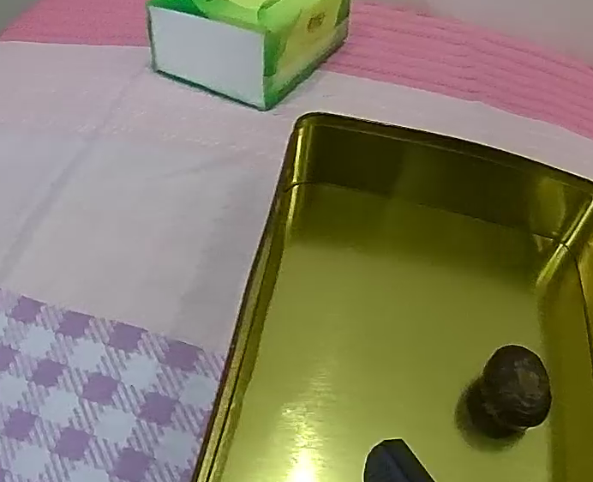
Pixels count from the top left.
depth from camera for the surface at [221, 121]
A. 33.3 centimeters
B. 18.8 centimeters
A. 33.3 centimeters
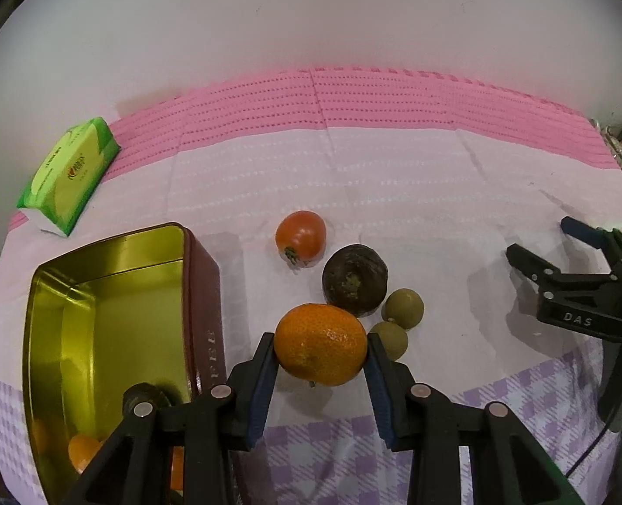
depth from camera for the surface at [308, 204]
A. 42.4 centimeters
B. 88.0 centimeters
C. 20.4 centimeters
C. 20.4 centimeters
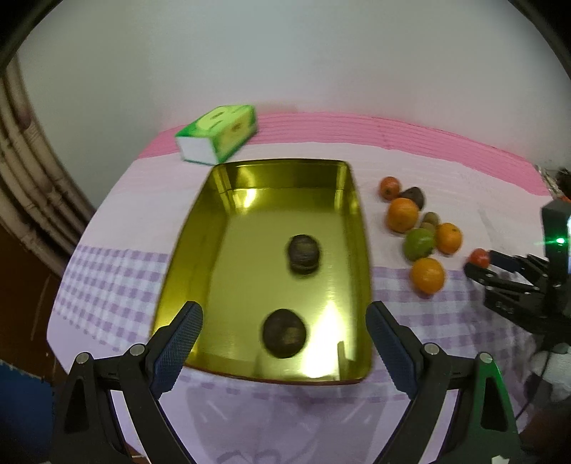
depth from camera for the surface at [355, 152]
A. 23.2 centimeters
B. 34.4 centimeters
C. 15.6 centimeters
B. 34.4 centimeters
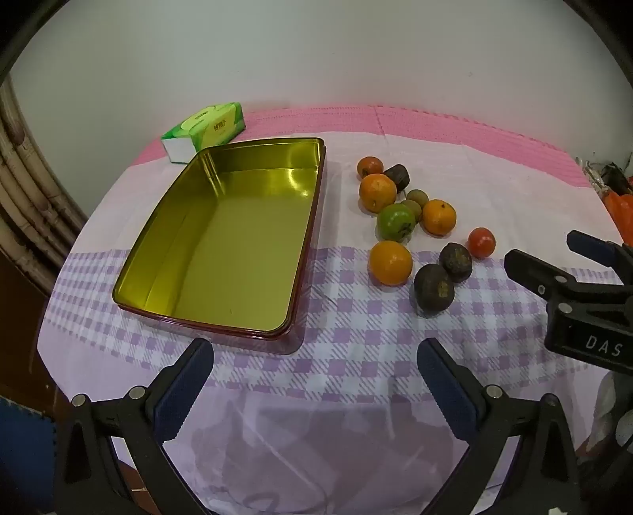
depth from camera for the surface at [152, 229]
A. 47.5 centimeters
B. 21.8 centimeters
B. 21.8 centimeters
